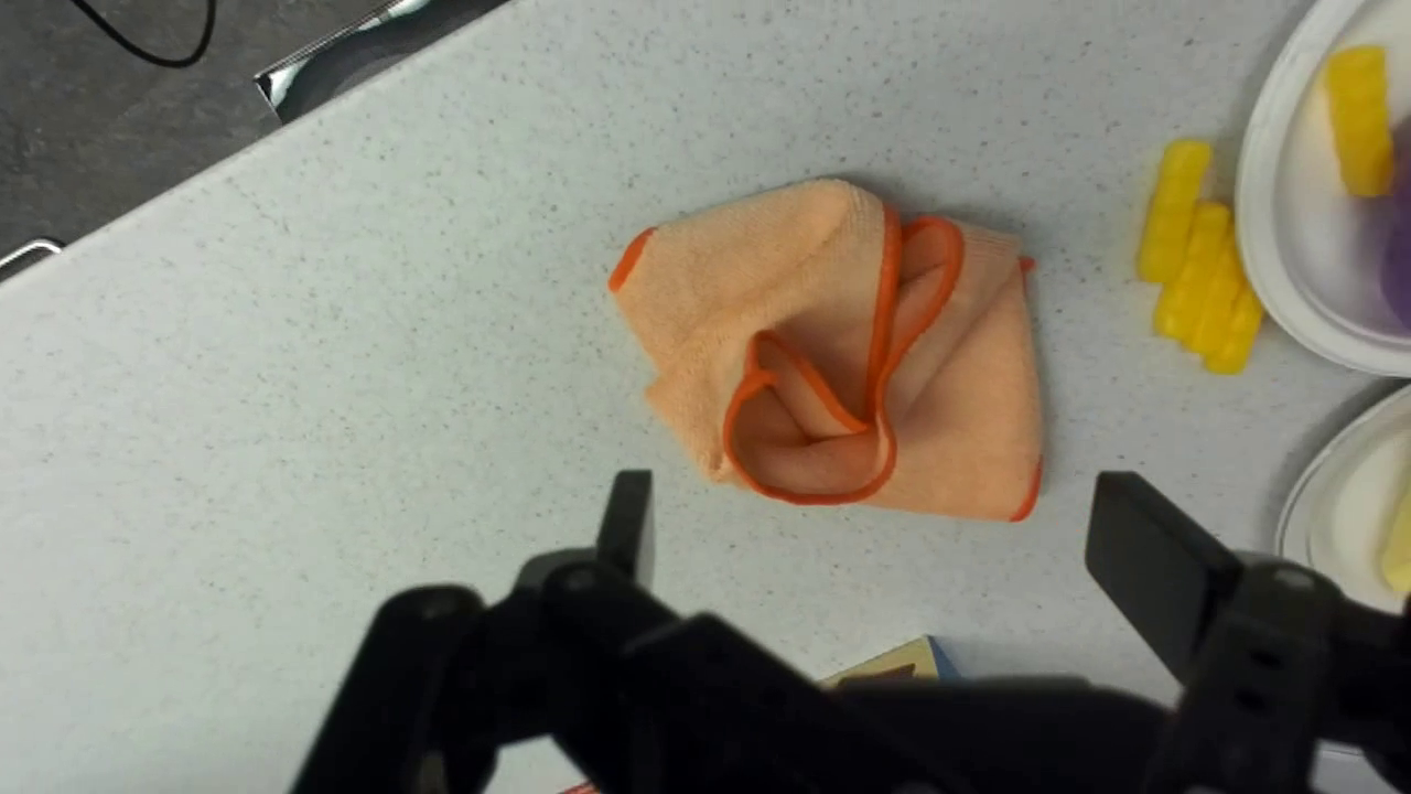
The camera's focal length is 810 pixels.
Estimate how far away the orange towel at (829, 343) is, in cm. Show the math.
Actual span: about 16.3 cm
Opposite edges: (631, 328), (1033, 359)
Span in the image = sqrt((1033 - 631)^2 + (359 - 328)^2) = 403 px
Depth = focal length * actual span / span in the image = 810 * 16.3 / 403 = 32.8 cm
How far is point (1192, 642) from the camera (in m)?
0.126
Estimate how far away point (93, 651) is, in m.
0.438
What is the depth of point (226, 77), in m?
1.192
